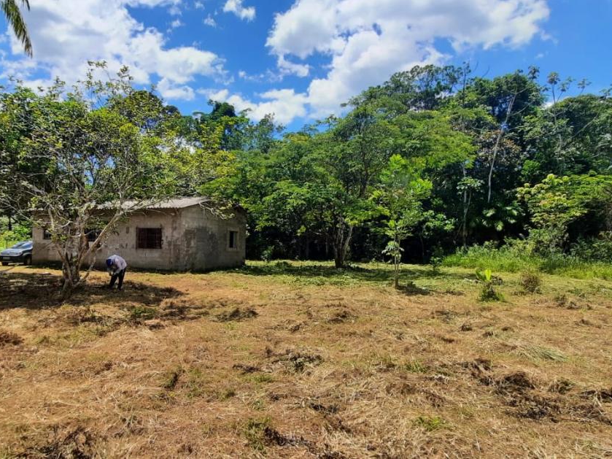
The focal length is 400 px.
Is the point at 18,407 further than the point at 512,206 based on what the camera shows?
No

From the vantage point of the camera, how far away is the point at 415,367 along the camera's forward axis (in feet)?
16.4

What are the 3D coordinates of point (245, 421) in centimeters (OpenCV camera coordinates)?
(-54, 167, 343)

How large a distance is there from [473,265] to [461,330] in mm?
12302

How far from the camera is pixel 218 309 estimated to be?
817 centimetres

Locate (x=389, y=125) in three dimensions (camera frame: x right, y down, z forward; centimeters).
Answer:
(292, -374, 1472)

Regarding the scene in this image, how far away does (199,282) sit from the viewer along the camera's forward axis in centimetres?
1246

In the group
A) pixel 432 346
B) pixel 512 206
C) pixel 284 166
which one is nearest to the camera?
pixel 432 346

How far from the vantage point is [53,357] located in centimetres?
491

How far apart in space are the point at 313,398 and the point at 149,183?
23.0 feet

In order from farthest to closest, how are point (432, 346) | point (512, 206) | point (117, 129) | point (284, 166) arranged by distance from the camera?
point (512, 206) → point (284, 166) → point (117, 129) → point (432, 346)

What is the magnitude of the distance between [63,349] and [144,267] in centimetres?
1041

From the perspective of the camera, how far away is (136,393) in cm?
387

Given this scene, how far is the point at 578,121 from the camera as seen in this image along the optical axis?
26879mm

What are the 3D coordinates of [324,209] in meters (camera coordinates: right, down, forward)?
(0.69, -0.84, 17.15)

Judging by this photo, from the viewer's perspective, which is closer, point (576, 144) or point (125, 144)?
point (125, 144)

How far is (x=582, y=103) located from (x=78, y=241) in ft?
96.4

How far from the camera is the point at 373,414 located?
3688 millimetres

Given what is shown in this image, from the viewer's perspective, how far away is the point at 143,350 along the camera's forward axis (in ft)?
17.4

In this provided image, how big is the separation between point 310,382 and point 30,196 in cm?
884

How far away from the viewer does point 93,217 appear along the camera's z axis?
9226mm

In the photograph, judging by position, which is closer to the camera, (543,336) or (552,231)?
(543,336)

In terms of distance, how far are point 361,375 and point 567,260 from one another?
48.2 ft
